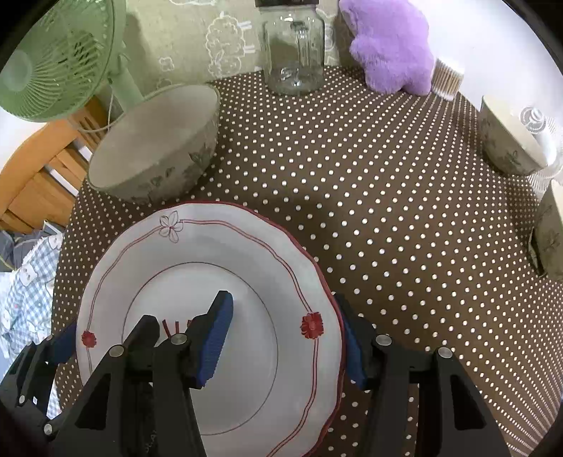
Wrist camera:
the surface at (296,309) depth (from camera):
9.8 cm
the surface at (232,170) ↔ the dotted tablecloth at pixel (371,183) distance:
12.3 cm
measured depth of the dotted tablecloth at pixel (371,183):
17.3 cm
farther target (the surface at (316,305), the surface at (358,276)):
the surface at (358,276)
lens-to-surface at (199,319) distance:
8.8 cm
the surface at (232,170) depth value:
19.1 cm
